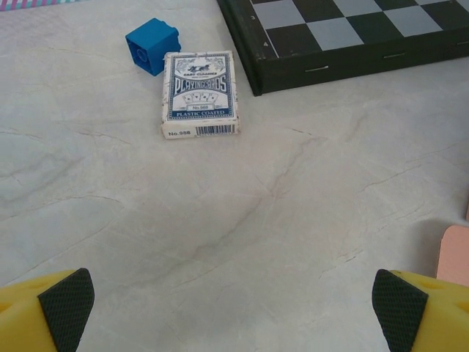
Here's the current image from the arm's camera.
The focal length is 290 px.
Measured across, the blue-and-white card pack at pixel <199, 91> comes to 6.3 centimeters.
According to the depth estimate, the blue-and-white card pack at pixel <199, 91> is 25.2 centimeters from the camera.
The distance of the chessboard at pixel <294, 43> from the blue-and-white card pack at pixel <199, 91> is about 9.3 centimeters.
